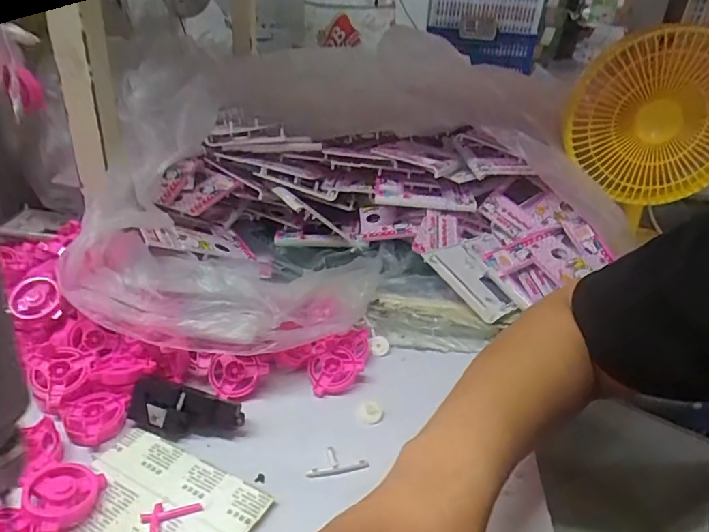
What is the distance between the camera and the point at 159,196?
0.63 m

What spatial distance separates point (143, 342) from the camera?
47.1 cm

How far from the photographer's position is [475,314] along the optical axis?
0.60 meters

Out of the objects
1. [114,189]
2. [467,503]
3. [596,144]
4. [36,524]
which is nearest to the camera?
[467,503]

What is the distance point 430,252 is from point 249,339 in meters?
0.27

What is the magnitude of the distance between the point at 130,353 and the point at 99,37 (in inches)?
12.57

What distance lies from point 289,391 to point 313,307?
0.09m

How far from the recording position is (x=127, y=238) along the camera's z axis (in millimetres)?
536

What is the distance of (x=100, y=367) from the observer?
45.8 cm

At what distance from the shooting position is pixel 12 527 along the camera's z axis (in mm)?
346

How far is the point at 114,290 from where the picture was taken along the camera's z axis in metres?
0.48

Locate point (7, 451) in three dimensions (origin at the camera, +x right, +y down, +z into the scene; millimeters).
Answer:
(-137, 74, 200)

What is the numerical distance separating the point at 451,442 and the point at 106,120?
477 mm

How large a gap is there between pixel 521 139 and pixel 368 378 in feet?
1.23

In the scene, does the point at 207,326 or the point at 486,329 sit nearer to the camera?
the point at 207,326

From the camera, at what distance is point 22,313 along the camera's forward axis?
19.75 inches

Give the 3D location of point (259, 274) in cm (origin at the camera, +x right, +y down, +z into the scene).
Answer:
(-11.0, 1.0, 58.3)

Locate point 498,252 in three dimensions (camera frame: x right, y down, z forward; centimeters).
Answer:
(18.3, -1.7, 64.3)

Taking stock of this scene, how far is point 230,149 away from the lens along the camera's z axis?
708 millimetres

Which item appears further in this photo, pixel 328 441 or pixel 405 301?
pixel 405 301

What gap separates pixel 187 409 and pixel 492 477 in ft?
0.91

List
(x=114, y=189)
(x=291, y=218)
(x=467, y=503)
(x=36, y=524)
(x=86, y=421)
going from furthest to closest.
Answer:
(x=291, y=218) → (x=114, y=189) → (x=86, y=421) → (x=36, y=524) → (x=467, y=503)

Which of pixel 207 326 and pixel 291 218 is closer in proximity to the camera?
pixel 207 326
